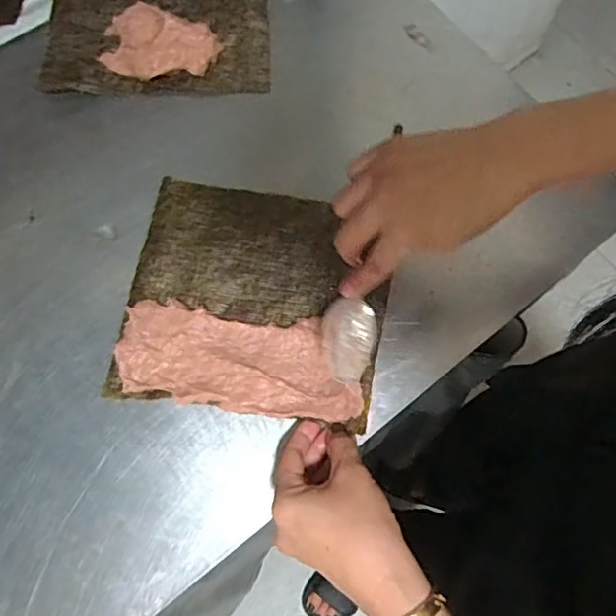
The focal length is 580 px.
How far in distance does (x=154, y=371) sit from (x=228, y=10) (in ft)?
1.134

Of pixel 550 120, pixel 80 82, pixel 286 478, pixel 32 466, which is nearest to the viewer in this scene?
pixel 550 120

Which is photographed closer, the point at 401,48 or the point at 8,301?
the point at 8,301

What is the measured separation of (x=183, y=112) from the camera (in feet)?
1.708

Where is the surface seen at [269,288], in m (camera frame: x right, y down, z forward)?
(-0.030, -0.016, 0.466)

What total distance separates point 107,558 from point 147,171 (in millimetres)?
301

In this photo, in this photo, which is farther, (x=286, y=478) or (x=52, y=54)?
(x=52, y=54)

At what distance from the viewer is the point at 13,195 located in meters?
0.499

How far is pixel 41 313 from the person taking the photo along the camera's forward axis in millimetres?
464

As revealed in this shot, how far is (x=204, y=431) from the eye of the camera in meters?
0.435

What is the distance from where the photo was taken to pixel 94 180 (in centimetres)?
49.8

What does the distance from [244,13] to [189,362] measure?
33.5 cm

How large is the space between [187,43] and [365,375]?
33.3cm

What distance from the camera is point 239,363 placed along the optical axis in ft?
1.430

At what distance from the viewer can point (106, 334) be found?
45.8 centimetres

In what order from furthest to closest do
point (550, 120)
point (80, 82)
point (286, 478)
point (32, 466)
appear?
point (80, 82)
point (32, 466)
point (286, 478)
point (550, 120)

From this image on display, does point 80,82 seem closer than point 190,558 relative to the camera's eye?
No

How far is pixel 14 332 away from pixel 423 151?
337 millimetres

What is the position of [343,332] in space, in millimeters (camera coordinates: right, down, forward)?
(26, 17, 412)

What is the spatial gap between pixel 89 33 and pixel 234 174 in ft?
0.655

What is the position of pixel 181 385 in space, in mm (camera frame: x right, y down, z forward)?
(-93, 57, 439)

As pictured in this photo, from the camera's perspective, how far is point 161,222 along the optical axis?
0.483 metres

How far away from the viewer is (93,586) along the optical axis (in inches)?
16.09
